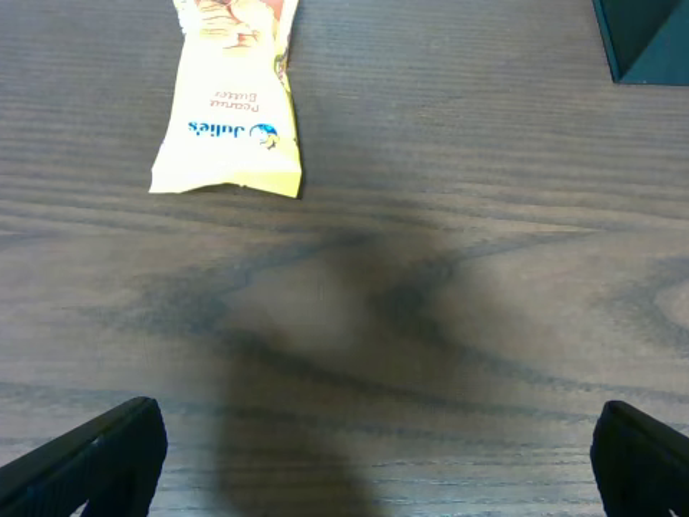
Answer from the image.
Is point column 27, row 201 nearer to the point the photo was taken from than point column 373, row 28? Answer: Yes
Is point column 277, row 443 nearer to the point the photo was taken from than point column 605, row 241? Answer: Yes
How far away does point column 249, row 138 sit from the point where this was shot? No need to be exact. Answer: 21 cm
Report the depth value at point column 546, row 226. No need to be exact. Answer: 22 cm
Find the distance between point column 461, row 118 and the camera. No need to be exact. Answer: 24 cm
